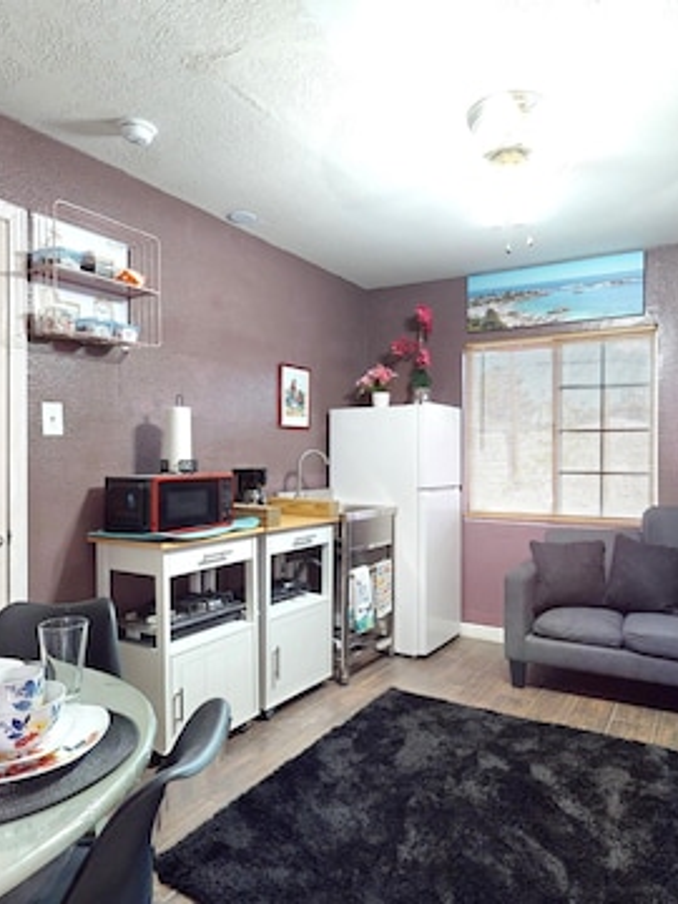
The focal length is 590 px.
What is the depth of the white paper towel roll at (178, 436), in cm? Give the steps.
Edge pixels: (177, 401), (182, 472)
Physical size ≈ 33.2 cm
Size in pixels = √((182 − 177)² + (472 − 401)²) = 71 px
Depth = focal length × physical size / size in pixels = 590 × 33.2 / 71 = 275.9 cm
